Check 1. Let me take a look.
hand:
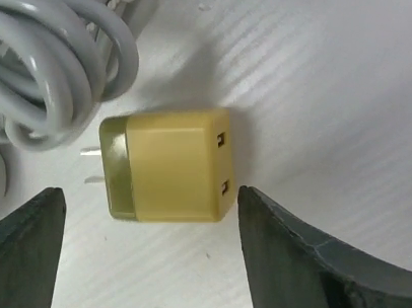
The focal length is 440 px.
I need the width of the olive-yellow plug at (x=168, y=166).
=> 1.9 inches
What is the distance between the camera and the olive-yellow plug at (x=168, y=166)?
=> 6.1 inches
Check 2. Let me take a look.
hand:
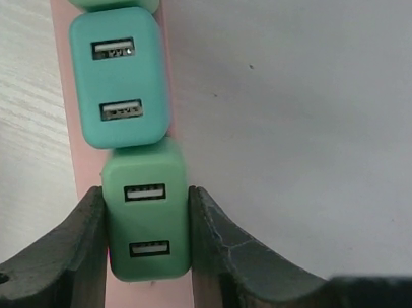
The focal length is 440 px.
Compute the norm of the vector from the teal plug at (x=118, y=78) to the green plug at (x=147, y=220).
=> 1.7 inches
